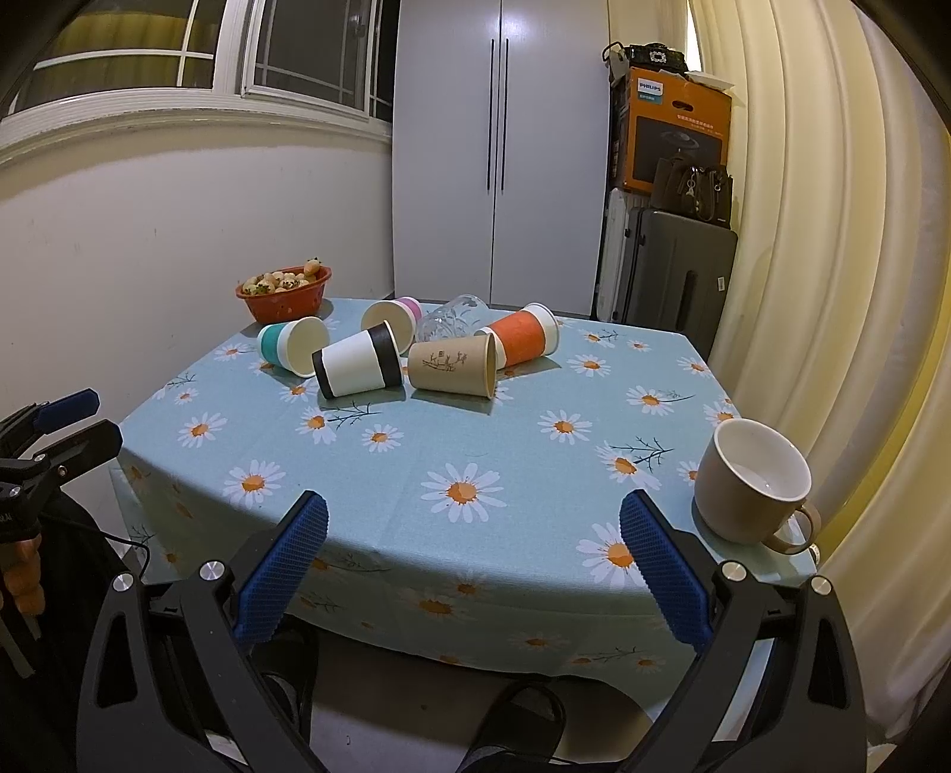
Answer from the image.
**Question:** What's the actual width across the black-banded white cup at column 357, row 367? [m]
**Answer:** Probably around 0.062 meters.

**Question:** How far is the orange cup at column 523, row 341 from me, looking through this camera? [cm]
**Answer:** 43.8 centimeters from the camera.

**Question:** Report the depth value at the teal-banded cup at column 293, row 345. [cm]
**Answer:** Roughly 40.0 centimeters from the viewpoint.

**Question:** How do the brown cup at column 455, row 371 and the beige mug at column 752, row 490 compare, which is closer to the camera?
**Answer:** the beige mug

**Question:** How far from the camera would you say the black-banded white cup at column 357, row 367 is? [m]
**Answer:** The camera is 0.373 meters from the black-banded white cup at column 357, row 367.

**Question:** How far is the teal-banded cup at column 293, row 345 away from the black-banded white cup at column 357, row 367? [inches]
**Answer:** It comes to 4.1 inches.

